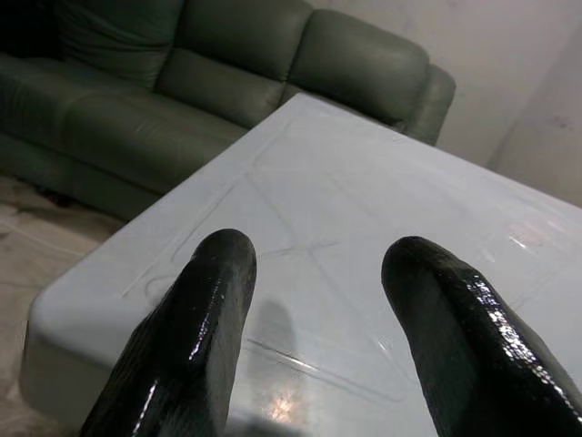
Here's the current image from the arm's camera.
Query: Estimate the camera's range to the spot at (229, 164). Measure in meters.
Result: 0.341 meters
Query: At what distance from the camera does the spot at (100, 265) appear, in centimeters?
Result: 17.2 centimeters
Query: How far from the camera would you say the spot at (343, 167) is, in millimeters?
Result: 465 millimeters
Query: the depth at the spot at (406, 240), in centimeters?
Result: 10.3 centimeters
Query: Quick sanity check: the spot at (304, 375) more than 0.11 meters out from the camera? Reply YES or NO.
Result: YES
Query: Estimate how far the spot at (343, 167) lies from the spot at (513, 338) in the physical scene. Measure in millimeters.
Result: 412 millimeters
